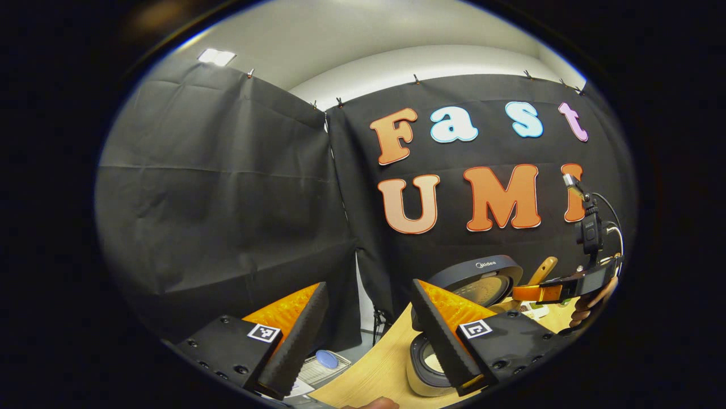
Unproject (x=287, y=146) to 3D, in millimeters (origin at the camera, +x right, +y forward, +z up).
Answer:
(-357, 761, 314)

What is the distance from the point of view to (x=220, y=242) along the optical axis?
1.337 feet

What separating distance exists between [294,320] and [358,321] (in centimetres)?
130.1

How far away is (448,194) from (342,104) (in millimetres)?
970

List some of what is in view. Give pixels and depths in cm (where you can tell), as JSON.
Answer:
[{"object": "rice cooker", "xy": [479, 279], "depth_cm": 23.6}, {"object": "wooden table", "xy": [374, 369]}]

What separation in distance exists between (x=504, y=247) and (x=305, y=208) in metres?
0.945

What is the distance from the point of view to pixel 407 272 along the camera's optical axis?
0.945 m

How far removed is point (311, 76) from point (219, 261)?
8.014ft

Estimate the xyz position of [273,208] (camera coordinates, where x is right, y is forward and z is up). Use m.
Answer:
(-0.343, 0.633, -0.016)

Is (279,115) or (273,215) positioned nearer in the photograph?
(273,215)

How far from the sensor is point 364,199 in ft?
3.455

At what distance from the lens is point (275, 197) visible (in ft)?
2.147

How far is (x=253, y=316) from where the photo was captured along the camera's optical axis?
7.5cm

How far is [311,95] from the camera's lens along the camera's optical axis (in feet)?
4.975

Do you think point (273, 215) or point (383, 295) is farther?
point (383, 295)

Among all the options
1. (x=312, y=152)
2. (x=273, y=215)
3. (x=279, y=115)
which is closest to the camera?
(x=273, y=215)

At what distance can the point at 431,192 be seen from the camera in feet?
2.686

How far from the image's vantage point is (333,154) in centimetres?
109.9
